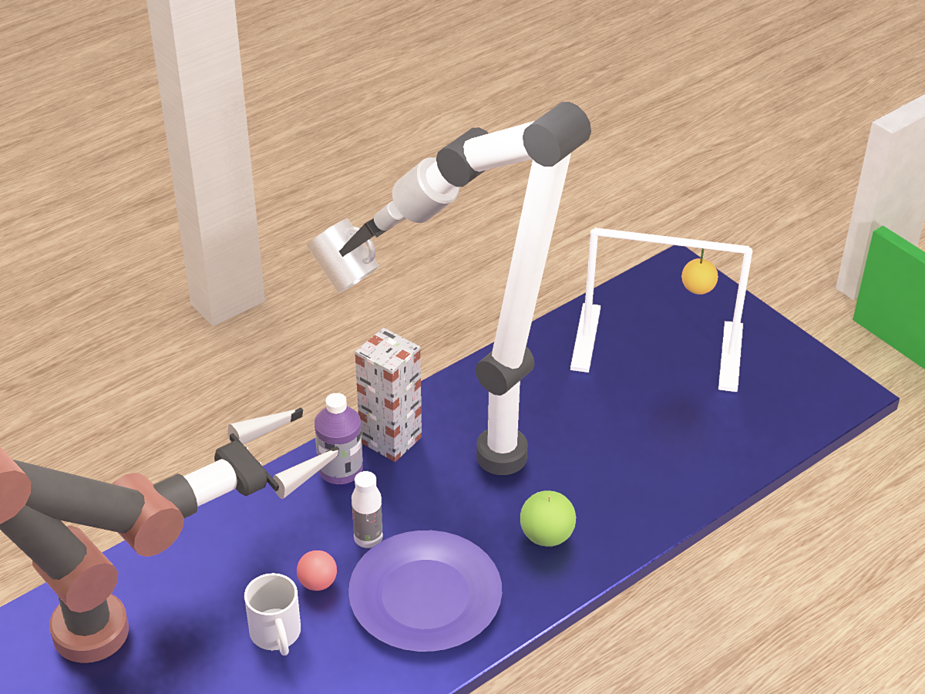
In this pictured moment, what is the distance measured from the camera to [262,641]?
7.117 feet

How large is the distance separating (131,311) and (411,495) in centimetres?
155.2

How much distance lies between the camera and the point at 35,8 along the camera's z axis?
4.75 metres

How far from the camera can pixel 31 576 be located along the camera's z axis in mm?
3151

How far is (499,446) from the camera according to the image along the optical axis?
240.1cm

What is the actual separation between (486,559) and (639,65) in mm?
2566

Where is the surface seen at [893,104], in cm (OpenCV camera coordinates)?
(120.1, -67.6, 440.4)

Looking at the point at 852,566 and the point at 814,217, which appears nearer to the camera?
the point at 852,566

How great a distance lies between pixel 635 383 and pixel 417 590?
1.815 ft

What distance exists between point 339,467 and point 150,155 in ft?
6.73

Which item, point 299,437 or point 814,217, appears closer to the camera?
point 299,437

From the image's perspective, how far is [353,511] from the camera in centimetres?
227.8

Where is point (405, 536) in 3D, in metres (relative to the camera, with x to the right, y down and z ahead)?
(-0.083, 0.277, 2.313)

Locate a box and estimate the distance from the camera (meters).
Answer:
(389, 393), 2.346 meters

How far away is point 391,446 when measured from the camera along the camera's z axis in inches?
95.36

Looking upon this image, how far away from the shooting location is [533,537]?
228.7cm

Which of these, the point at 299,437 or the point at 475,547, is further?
the point at 299,437

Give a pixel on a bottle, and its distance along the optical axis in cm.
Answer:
(367,510), 226.0 cm

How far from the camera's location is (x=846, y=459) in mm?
3402
